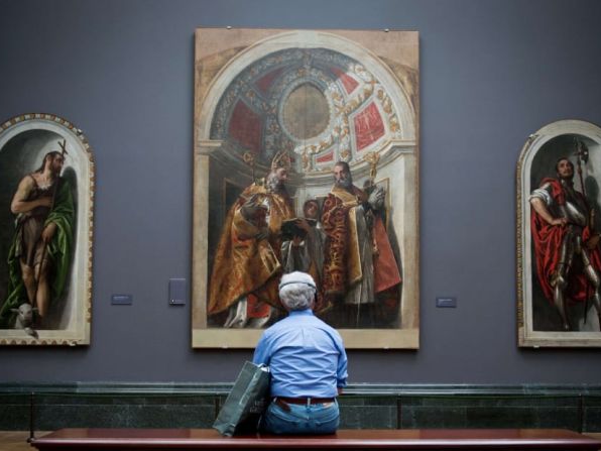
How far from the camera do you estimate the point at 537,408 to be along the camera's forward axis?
13.0 meters

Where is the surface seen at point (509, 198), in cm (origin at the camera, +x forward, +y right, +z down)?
(1343, 275, -36)

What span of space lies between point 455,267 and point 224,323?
309 cm

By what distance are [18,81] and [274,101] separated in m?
3.36

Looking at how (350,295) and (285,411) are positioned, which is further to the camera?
(350,295)

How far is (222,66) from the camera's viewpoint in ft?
43.5

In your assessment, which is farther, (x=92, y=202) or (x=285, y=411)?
(x=92, y=202)

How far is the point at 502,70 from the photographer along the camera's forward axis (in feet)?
44.5

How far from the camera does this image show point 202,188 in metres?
13.1

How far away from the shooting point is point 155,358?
1314 centimetres

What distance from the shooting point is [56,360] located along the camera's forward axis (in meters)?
13.1

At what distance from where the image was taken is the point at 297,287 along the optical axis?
804cm

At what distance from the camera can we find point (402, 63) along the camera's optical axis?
13.3 m

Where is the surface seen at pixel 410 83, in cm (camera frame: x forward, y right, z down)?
(1331, 144, -185)

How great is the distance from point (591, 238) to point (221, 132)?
501cm

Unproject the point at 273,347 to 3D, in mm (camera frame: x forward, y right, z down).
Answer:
(7940, -207, 946)

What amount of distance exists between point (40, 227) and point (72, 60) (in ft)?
7.33

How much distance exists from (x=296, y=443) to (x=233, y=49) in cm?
692

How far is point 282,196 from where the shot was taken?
43.3ft

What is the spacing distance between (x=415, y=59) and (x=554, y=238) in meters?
2.96
